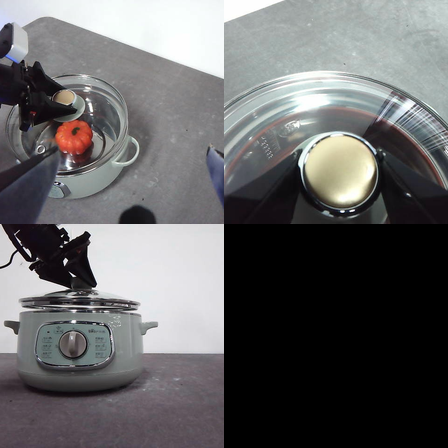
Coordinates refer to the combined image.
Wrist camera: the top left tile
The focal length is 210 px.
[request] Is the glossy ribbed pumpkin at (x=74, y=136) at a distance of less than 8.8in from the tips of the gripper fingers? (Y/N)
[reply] N.
